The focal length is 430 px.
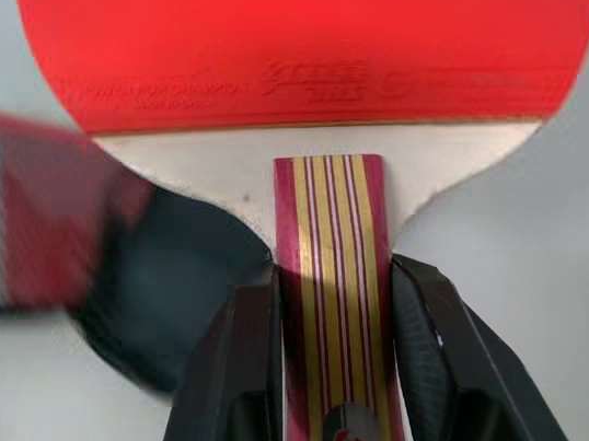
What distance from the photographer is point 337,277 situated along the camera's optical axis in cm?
8.7

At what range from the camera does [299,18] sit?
9.8cm

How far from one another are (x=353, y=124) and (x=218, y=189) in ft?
0.115

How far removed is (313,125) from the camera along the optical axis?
0.101 metres

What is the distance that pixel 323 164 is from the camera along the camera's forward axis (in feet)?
0.316

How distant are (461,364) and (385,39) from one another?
0.073m

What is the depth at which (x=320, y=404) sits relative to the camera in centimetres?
8.3

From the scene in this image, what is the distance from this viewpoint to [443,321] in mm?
69

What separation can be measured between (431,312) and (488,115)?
2.29 inches

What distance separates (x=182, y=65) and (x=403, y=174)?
0.187 feet

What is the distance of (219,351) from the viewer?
0.218 ft

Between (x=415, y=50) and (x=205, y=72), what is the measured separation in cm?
4.9

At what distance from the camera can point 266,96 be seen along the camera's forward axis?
0.101 meters

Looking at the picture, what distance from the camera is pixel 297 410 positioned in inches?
3.34

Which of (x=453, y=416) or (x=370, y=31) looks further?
(x=370, y=31)

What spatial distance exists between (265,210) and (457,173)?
4.6 centimetres

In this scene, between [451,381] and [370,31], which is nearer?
[451,381]

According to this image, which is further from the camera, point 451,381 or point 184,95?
point 184,95

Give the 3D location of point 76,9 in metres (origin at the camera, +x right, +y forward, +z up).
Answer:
(-0.050, 0.098, 0.048)

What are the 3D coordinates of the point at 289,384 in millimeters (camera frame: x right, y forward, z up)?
(-1, 86, -33)

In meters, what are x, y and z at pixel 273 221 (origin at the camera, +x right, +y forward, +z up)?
(-0.005, 0.097, 0.000)
